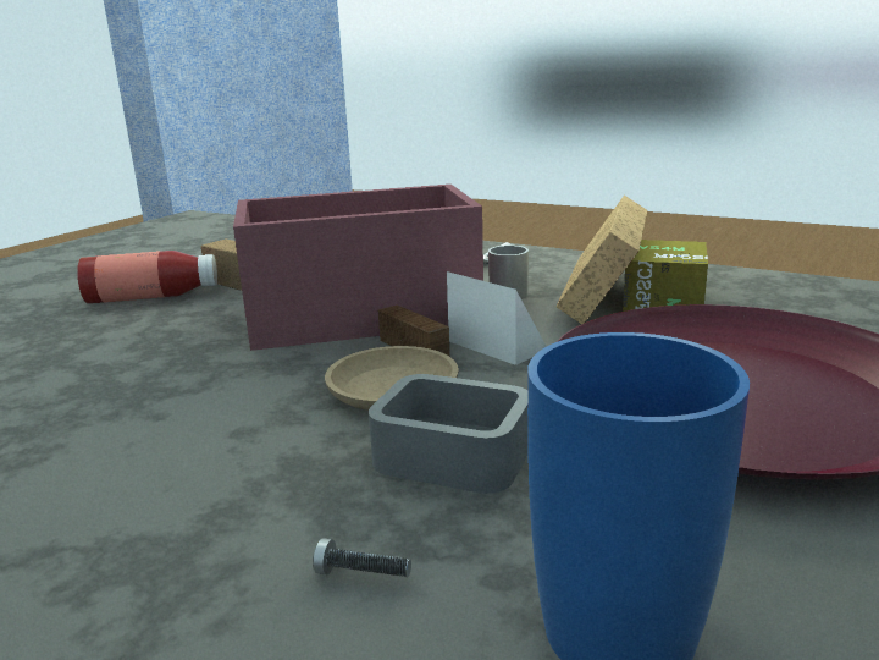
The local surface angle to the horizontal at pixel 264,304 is 90°.
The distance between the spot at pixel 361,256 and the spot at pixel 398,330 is 6.6 cm.
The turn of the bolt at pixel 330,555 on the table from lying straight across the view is 14°.
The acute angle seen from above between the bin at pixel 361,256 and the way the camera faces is 79°.
